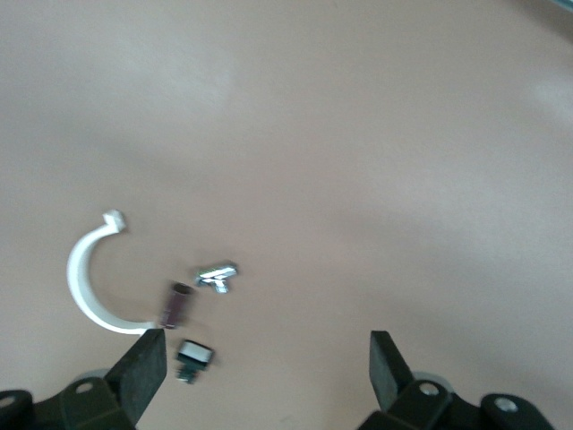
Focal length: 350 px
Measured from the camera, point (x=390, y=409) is 0.094 metres away.
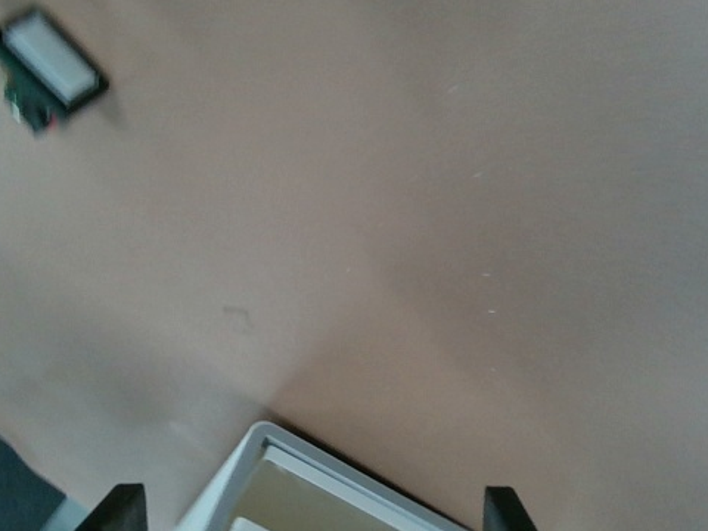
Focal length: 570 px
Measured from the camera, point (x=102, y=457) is 0.614 metres away.
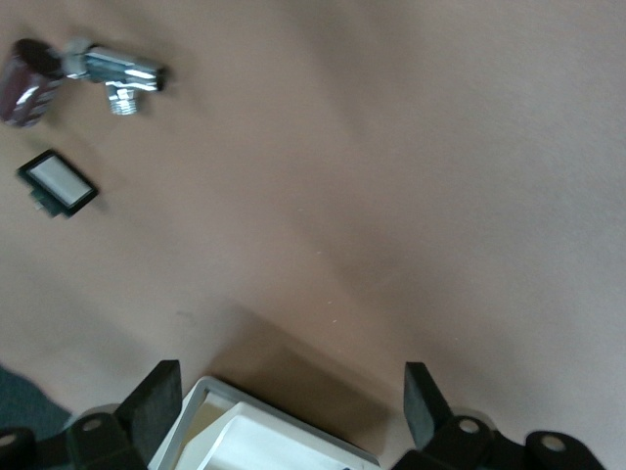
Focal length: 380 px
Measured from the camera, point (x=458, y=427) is 0.104 metres away.
